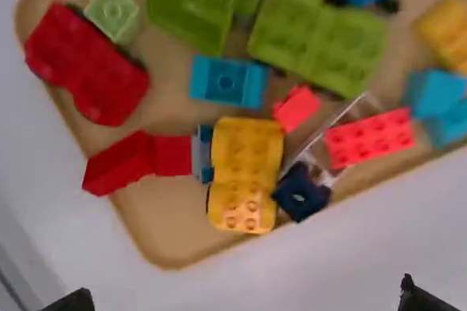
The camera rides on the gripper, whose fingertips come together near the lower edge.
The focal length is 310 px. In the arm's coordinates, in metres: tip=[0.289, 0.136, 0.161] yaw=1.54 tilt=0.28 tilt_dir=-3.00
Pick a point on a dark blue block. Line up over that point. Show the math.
Dark blue block: pixel (301, 194)
Going straight down, the gripper lands at: (257, 197)
Gap right in the image: about 0.034 m
Gap up in the image: about 0.006 m
Image right, in the arm's axes = (cos(yaw), sin(yaw)) = (cos(1.54), sin(1.54)) = (0.031, 1.000)
Image up, in the arm's axes = (-sin(yaw), cos(yaw)) = (-1.000, 0.031)
Move = gap right * image right + gap up * image up = 0.034 * (0.031, 1.000) + 0.006 * (-1.000, 0.031) = (-0.005, 0.034) m
New position = tip + move = (0.289, 0.136) + (-0.005, 0.034) = (0.284, 0.170) m
Length of the move = sqrt((-0.005)^2 + 0.034^2) = 0.034 m
Lined up before moving (within 0.02 m)? 0.034 >= 0.02, so no
